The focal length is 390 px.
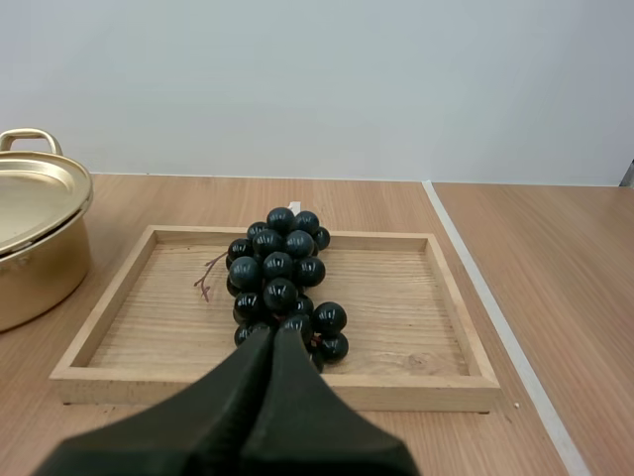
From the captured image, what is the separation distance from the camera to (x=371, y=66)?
1.347 feet

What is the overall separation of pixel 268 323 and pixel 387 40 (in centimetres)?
31.9

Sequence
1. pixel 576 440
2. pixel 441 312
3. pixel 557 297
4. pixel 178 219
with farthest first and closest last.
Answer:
pixel 178 219 → pixel 557 297 → pixel 441 312 → pixel 576 440

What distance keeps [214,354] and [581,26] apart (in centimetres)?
46.8

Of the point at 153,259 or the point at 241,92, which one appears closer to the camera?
the point at 153,259

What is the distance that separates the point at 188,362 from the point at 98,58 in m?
0.35

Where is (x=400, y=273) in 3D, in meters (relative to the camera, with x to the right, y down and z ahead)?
(0.069, 0.027, 0.328)

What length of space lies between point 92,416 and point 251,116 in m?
0.33

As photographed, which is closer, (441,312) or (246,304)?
(246,304)

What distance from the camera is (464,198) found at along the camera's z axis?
45.8 cm

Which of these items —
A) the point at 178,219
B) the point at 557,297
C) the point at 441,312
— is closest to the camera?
the point at 441,312

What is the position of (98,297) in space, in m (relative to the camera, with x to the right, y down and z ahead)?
(-0.177, 0.044, 0.306)

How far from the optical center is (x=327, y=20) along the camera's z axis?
15.12 inches

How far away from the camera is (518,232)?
0.40 metres

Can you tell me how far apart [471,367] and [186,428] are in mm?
229

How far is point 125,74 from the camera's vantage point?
0.41 metres

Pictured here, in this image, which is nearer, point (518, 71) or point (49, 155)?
point (49, 155)

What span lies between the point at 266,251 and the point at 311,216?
0.184 feet

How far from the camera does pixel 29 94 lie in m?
0.42

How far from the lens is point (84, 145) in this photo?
1.504ft

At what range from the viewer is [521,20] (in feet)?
1.26

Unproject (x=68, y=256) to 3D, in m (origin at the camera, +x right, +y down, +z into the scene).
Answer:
(-0.189, 0.011, 0.287)

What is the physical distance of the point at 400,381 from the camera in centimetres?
22.3
